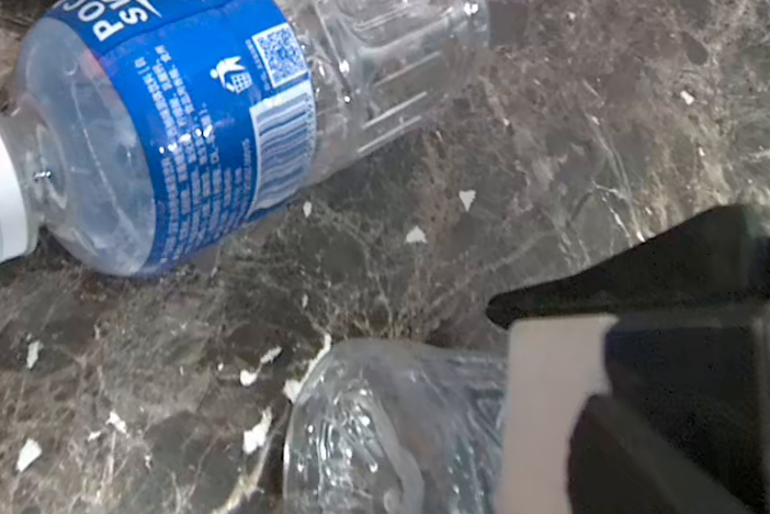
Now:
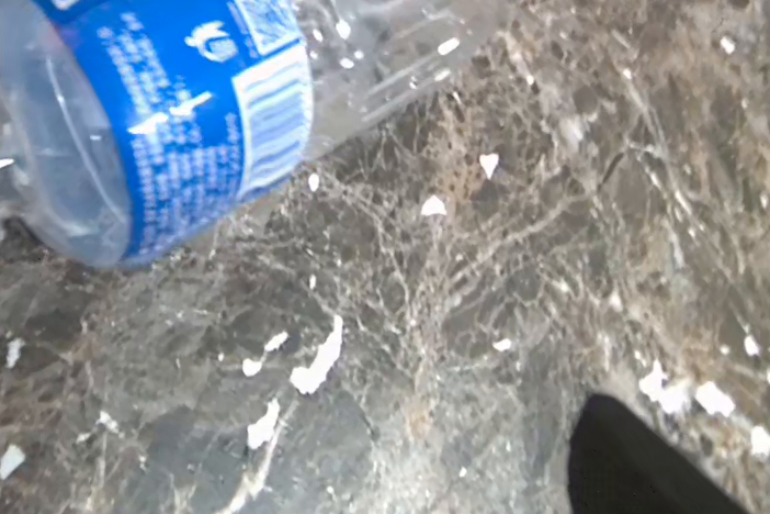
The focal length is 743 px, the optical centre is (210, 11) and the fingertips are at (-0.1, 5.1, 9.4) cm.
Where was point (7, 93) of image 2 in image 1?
[45, 113]
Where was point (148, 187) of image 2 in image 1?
[173, 201]
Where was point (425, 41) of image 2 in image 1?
[413, 82]
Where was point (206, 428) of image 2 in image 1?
[206, 432]
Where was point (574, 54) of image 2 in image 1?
[546, 100]
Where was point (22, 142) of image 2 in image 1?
[58, 158]
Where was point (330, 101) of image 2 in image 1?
[329, 133]
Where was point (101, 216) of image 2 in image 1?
[117, 231]
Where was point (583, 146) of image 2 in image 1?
[554, 185]
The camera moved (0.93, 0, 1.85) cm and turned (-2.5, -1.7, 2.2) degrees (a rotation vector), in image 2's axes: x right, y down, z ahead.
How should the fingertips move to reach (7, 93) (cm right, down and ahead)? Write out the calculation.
Same point in image 1: (45, 113)
Lens distortion: small
With the camera's turn undone = (45, 113) rotated by (2.5, 1.7, -2.2) degrees = (72, 85)
Disparity in x = 72 - 7 = 65 px
Pixels from centre = 72 - 210 = -138 px
Depth = (focal length * move right - pixels from centre * move ahead) / disparity = (743 * 0.93 - (-138) * 1.85) / 65 = (690.99 - (-255.3)) / 65 = 946.29 / 65 = 14.6 cm
Right of the camera = (x - centre x) * depth / focal length = (7 - 210) * 14.6 / 743 = -4.0 cm
Down from the camera = (y - centre y) * depth / focal length = (93 - 11) * 14.6 / 743 = 1.6 cm
From the fingertips = (right, down, depth) - fingertips = (-4.0, 1.6, 14.6) - (-0.1, 5.1, 9.4) = (-3.9, -3.5, 5.2) cm
If I closed now, would that point be between the fingertips? no
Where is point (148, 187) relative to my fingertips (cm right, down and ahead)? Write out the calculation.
Same point in image 1: (173, 201)
Lens distortion: small
With the camera's turn undone = (173, 201) rotated by (2.5, 1.7, -2.2) degrees = (202, 168)
Disparity in x = 202 - 148 = 54 px
Pixels from centre = 202 - 210 = -8 px
Depth = (focal length * move right - pixels from centre * move ahead) / disparity = (743 * 0.93 - (-8) * 1.85) / 54 = (690.99 - (-14.8)) / 54 = 705.79 / 54 = 13.1 cm
Right of the camera ≈ -1.1 cm
Down from the camera ≈ 2.9 cm
From the fingertips = (right, down, depth) - fingertips = (-1.1, 2.9, 13.1) - (-0.1, 5.1, 9.4) = (-1.0, -2.2, 3.7) cm
If I closed now, would that point be between the fingertips? no
